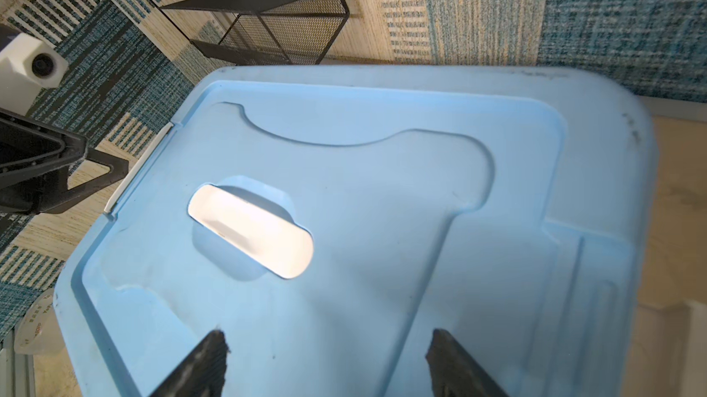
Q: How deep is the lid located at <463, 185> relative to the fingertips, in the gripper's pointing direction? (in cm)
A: 4.6cm.
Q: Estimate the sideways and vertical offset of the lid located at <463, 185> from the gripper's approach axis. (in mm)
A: 59mm right and 34mm up.
